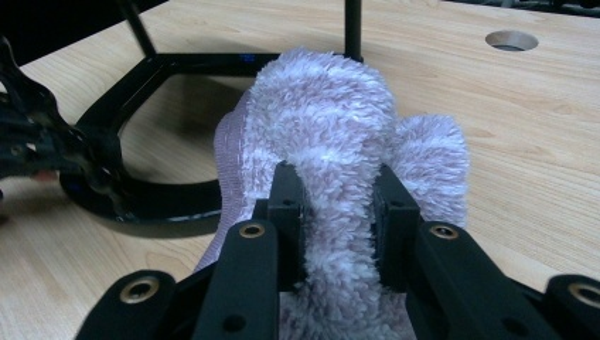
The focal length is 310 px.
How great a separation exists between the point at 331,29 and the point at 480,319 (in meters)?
0.412

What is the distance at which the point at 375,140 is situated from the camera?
96 millimetres

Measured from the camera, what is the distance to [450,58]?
1.058 ft

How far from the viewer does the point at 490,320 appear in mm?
47

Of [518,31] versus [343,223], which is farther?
[518,31]

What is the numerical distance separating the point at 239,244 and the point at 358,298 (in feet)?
0.118

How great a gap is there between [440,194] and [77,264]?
22.9 centimetres

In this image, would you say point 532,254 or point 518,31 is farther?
point 518,31

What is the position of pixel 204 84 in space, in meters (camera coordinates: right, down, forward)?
(-0.107, -0.096, 0.346)

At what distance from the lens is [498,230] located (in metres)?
0.187

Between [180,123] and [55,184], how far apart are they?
4.54 inches

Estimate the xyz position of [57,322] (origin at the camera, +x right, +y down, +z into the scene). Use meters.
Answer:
(-0.143, 0.090, 0.180)

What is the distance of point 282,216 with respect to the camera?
76 millimetres

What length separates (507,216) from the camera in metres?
0.193

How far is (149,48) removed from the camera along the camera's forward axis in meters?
0.378

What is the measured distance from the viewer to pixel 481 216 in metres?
0.195

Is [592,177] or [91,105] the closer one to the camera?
[592,177]
